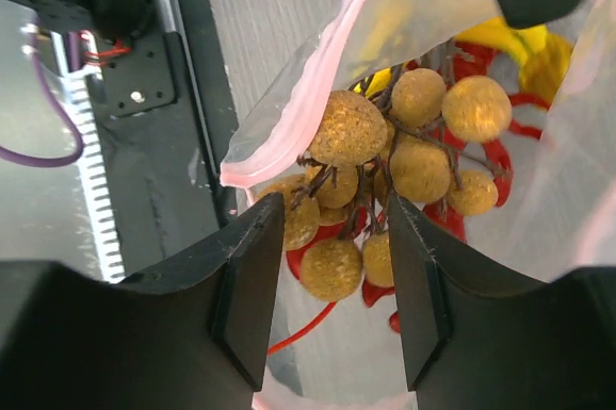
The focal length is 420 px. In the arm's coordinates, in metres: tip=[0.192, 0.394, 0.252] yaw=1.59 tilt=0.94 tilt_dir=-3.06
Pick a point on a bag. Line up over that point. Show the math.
Bag: at (592, 199)
Spot straight below the gripper: (337, 202)
Offset right in the picture ≈ 0.205 m
Offset up in the picture ≈ -0.007 m
Picture right, in the arm's axes = (cos(yaw), sin(yaw)) = (cos(1.59), sin(1.59)) = (-0.019, 1.000)
Picture up, in the arm's axes = (-sin(yaw), cos(yaw)) = (-1.000, -0.019)
Move = offset right · picture right + offset up · picture up = 0.205 · (-0.019, 1.000) + (-0.007) · (-1.000, -0.019) = (0.003, 0.205) m
Goal = tip + move = (0.192, 0.394) + (0.003, 0.205) = (0.195, 0.599) m
Length of the move = √(0.003² + 0.205²) = 0.205 m
Lined up before the move (within 0.02 m)? 0.205 ≥ 0.02, so no
